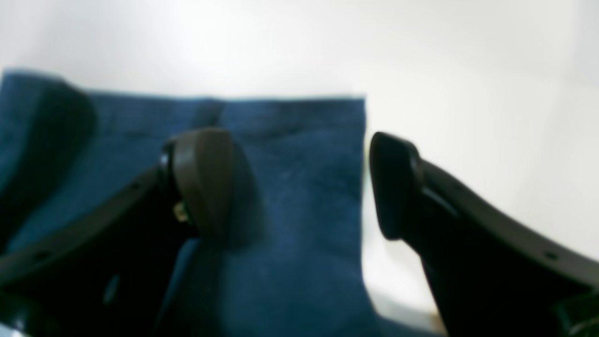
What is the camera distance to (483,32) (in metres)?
0.125

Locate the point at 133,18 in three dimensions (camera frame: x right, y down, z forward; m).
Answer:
(-0.075, -0.067, 0.114)

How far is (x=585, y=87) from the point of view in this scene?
0.129m

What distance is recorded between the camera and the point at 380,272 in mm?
120

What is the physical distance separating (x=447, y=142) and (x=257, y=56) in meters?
0.099

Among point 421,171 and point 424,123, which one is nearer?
point 421,171

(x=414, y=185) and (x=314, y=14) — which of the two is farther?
(x=314, y=14)

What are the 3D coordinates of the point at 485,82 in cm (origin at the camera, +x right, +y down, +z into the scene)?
(9.1, -4.3, 12.6)

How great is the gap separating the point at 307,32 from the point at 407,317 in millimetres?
145

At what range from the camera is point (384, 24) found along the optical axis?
122 millimetres

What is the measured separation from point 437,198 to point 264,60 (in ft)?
0.304

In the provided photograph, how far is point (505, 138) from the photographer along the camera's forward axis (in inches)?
5.00

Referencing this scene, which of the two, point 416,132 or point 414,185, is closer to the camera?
point 414,185

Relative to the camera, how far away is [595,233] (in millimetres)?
132

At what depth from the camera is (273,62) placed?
0.386 ft

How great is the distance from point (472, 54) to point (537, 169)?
67 millimetres

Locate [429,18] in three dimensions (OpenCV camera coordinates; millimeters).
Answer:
(62, -73, 123)

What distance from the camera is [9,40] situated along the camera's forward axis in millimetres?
107

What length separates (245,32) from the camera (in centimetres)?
11.8

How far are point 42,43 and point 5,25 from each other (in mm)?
15

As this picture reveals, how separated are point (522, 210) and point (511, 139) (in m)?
0.036
